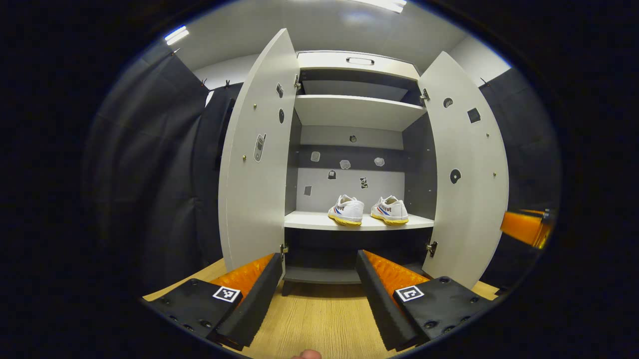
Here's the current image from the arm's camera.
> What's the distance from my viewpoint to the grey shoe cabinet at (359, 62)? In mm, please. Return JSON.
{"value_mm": 443}
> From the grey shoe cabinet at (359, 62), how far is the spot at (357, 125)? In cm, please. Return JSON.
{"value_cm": 33.9}
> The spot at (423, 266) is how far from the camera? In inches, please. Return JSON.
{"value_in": 14.2}
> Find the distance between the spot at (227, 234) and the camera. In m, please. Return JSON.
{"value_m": 0.168}
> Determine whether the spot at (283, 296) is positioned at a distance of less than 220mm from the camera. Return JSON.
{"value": false}
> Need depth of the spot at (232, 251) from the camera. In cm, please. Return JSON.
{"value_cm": 17.2}
